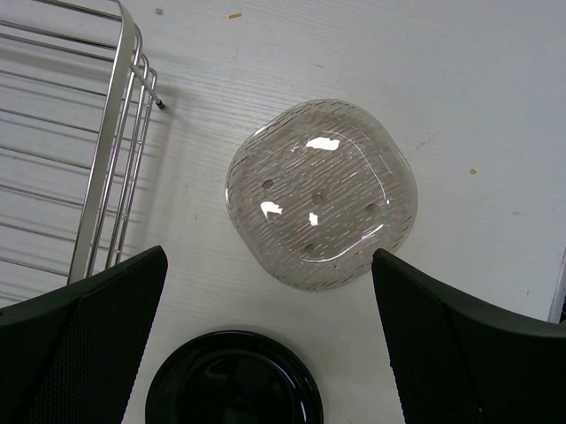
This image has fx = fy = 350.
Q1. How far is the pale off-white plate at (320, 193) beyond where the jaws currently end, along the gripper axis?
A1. about 0.12 meters

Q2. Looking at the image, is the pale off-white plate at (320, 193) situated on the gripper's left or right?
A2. right

